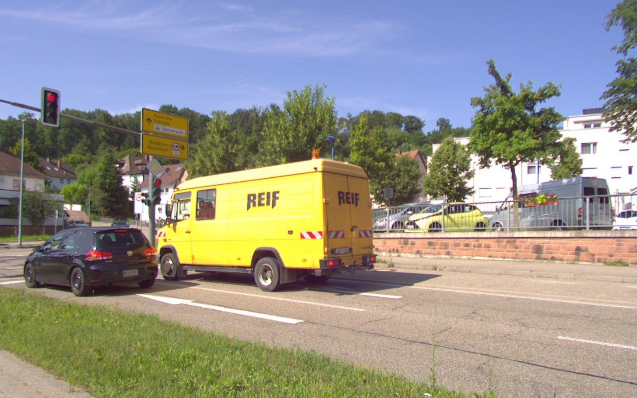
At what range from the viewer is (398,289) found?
1001cm

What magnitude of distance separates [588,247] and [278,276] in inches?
380

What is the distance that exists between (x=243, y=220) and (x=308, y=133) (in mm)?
12334

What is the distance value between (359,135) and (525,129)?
11.5 metres

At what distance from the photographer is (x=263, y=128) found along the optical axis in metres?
23.1

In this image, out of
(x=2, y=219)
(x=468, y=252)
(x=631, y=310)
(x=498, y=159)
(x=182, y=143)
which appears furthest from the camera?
(x=2, y=219)

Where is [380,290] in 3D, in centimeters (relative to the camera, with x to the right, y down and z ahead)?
(137, 196, 967)

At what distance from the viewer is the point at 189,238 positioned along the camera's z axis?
1133 cm

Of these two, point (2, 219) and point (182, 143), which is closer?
point (182, 143)

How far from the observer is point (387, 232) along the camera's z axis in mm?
17578

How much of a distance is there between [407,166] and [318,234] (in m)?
44.7

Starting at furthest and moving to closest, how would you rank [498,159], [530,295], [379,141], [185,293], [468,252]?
[379,141], [498,159], [468,252], [185,293], [530,295]

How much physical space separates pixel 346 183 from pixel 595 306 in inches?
201

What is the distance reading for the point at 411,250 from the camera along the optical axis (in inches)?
659

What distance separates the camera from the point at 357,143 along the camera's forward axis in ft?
89.6

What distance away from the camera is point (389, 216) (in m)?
17.7

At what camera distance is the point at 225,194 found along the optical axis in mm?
10619

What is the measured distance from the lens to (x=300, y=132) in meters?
22.2

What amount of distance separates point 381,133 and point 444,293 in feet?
64.2

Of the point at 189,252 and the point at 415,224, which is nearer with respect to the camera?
the point at 189,252

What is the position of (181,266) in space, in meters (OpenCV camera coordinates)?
(-3.64, 1.76, 11.68)

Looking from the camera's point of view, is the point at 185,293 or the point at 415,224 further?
the point at 415,224

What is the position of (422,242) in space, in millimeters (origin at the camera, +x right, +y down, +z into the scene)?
(3880, 1569, 16498)
